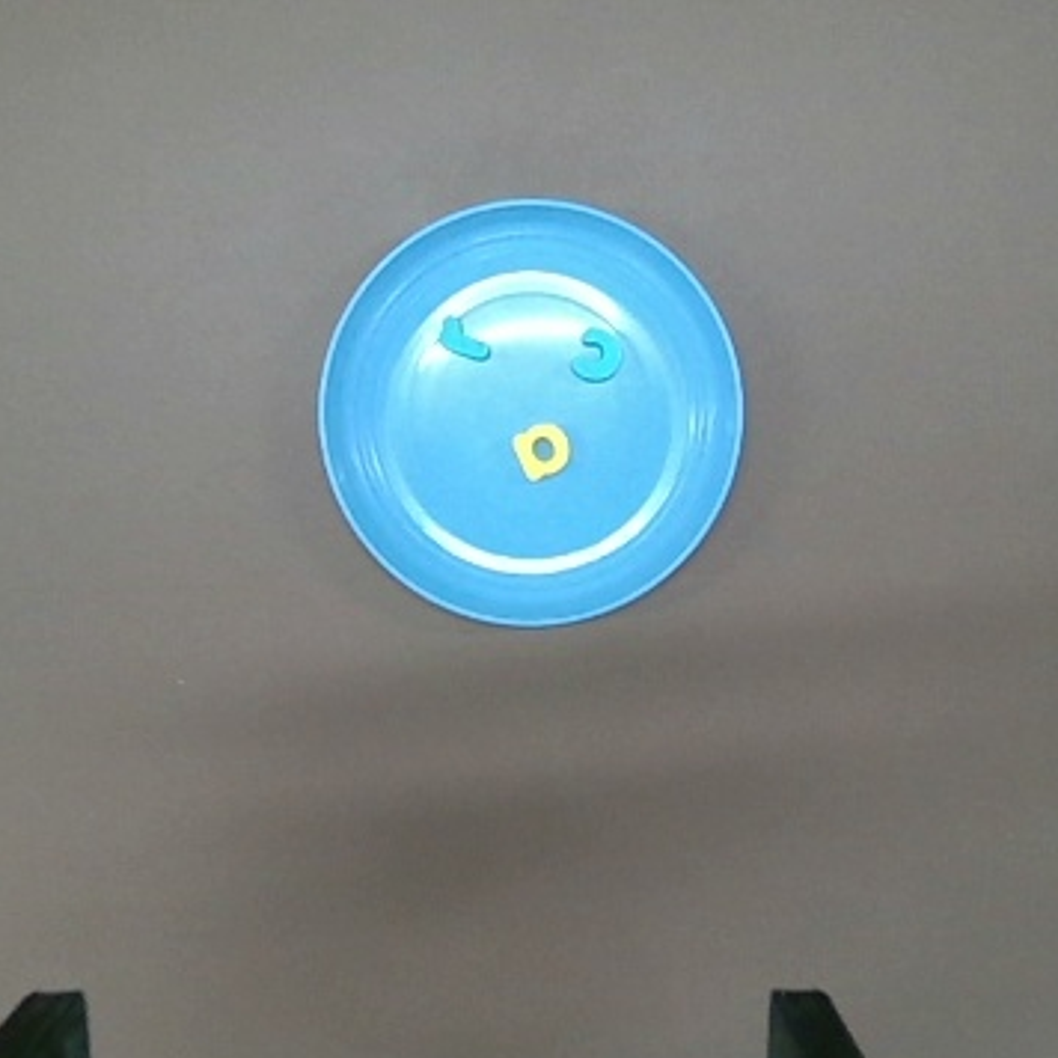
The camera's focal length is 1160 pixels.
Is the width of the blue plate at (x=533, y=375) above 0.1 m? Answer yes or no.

Yes.

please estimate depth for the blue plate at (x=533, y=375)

21.8 in from the camera.

